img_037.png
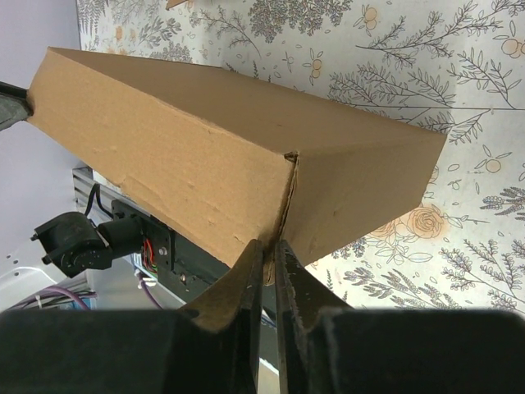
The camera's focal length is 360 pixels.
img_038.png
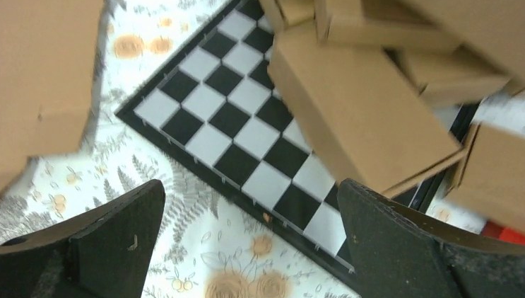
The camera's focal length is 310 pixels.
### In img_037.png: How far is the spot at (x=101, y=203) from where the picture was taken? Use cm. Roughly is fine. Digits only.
72

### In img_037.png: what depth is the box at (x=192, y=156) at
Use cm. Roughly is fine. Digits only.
17

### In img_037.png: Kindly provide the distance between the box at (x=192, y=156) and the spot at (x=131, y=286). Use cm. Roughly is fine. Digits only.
61

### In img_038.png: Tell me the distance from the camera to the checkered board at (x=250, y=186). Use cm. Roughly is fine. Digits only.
30

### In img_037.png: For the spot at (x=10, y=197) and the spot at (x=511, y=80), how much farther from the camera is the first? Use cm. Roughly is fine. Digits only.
50

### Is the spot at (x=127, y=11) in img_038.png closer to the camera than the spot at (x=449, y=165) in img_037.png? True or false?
False

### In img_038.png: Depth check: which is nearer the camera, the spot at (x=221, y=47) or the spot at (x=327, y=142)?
spot at (x=327, y=142)

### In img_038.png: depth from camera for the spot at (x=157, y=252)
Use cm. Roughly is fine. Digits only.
29

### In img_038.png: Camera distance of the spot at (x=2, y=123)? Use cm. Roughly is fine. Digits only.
31

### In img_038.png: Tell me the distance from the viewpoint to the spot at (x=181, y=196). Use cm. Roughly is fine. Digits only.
31

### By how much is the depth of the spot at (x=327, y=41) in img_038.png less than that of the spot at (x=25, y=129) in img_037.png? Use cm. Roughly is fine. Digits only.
42

